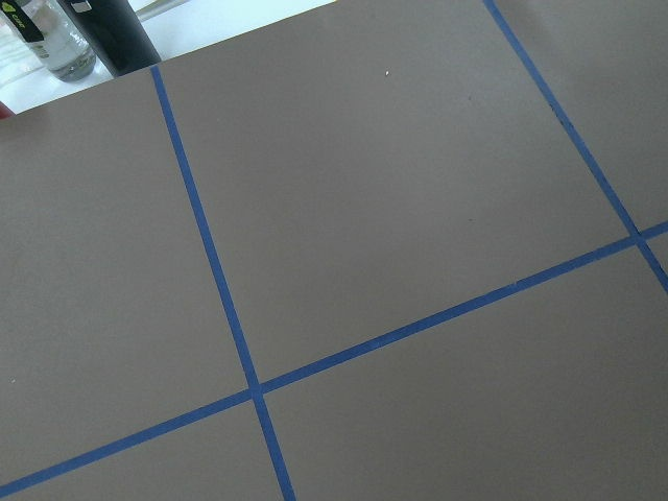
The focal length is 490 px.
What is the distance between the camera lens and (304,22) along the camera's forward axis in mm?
587

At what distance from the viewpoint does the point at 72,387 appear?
1.531 ft

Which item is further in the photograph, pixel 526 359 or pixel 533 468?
pixel 526 359

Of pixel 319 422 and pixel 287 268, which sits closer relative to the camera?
pixel 319 422

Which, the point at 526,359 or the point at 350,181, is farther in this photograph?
the point at 350,181

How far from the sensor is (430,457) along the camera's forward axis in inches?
16.93

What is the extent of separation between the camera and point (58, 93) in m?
0.690

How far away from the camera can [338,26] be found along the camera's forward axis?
58.2 centimetres

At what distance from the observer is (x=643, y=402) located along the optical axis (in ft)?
1.422

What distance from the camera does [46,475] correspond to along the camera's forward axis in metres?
0.443

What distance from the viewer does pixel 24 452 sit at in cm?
45.1

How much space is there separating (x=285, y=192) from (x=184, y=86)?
0.611ft

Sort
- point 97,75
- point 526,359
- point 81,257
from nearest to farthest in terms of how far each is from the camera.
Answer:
point 526,359 < point 81,257 < point 97,75

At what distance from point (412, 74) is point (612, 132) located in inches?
8.80

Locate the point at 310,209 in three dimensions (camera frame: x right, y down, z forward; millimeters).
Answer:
(-25, -46, 510)

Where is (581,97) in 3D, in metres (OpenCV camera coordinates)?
(0.272, -0.171, 0.533)

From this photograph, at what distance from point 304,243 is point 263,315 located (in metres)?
0.084

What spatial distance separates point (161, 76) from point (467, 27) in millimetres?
365

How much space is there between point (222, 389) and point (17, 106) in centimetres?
53.2

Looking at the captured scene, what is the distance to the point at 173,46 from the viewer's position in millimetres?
710

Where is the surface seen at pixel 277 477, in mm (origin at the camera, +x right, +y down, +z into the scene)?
(-51, 200, 432)

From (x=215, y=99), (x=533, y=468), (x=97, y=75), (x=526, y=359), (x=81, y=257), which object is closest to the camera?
(x=533, y=468)

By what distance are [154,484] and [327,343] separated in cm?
19.9
